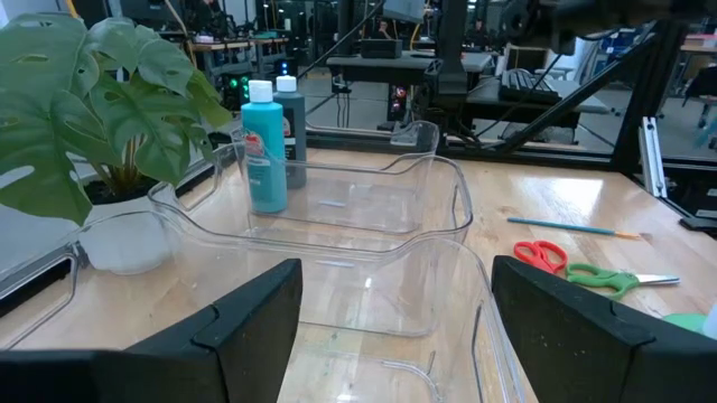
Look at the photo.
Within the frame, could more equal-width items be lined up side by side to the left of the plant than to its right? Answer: No
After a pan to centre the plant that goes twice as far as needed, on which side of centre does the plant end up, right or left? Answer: Right
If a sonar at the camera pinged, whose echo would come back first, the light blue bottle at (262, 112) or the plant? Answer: The plant
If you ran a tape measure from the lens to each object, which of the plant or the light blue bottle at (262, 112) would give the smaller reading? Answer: The plant
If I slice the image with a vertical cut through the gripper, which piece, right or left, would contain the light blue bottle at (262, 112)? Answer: Left
